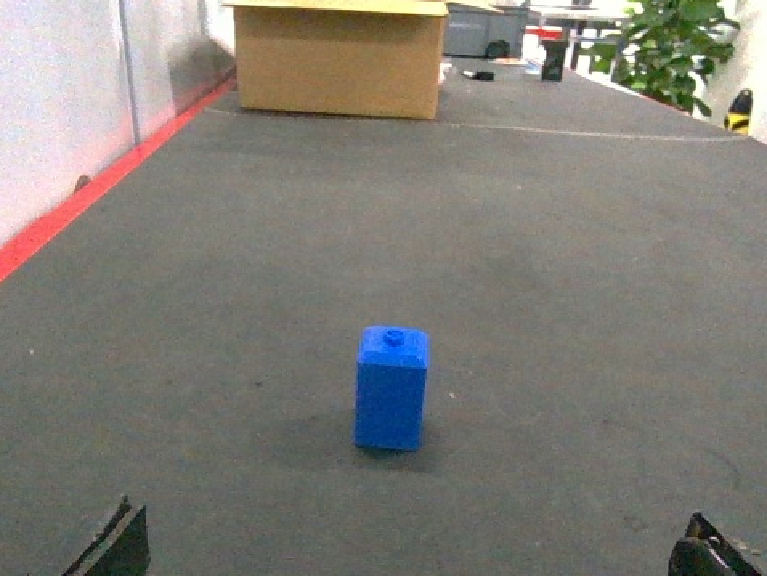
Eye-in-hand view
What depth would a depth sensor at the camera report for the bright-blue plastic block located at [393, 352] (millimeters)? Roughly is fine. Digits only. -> 420
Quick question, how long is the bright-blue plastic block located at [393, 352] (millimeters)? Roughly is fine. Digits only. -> 84
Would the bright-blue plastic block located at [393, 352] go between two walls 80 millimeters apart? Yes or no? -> Yes.
